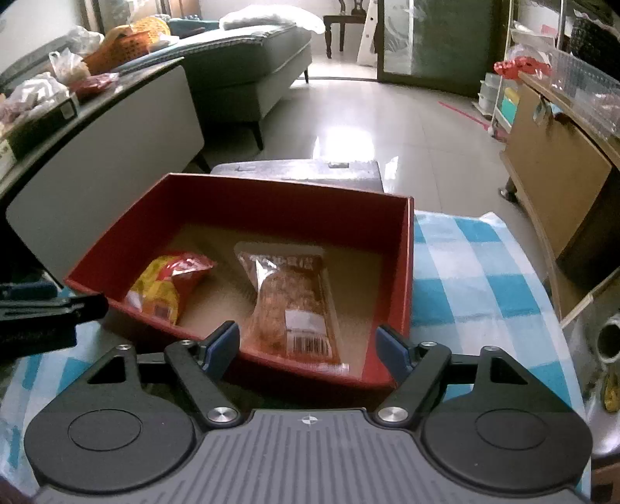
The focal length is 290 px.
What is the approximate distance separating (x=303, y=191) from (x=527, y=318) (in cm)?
25.7

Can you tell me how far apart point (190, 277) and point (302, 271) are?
0.345ft

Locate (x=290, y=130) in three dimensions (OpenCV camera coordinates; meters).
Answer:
(-0.076, -0.503, 1.028)

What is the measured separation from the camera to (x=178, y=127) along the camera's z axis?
2.098 feet

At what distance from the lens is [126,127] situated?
1.520ft

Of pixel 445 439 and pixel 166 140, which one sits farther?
pixel 166 140

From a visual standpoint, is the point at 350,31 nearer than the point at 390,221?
No

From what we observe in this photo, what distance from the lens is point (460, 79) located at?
1299mm

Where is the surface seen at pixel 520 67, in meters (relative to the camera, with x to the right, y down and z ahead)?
(0.674, -0.620, 0.572)

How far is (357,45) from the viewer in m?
2.072

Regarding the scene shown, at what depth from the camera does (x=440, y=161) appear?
849 mm

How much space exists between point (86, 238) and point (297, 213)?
1.397ft

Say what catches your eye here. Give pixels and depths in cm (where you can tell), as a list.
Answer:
- clear brown-pastry packet (295, 302)
- open red cardboard box (405, 271): 19.2 cm
- blue-checked tabletop (484, 271): 26.6 cm
- yellow-and-red snack bag (167, 283): 23.7 cm

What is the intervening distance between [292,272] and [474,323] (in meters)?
0.172

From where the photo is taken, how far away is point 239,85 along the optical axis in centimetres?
72.3

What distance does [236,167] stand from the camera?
44.3cm

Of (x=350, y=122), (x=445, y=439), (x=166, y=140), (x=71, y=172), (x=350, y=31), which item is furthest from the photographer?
(x=350, y=31)

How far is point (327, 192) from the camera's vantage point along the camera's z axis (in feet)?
0.881
